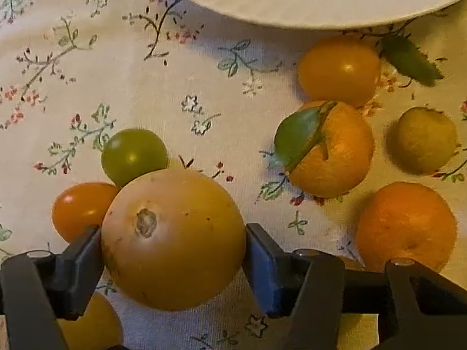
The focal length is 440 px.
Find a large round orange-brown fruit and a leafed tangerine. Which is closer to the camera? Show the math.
Large round orange-brown fruit: pixel (173, 239), depth ≈ 12.8 cm
Leafed tangerine: pixel (332, 150), depth ≈ 15.1 cm
Comparison: 12.8 < 15.1
Answer: large round orange-brown fruit
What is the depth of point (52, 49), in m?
0.270
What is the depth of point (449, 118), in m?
0.146
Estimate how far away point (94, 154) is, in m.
0.226
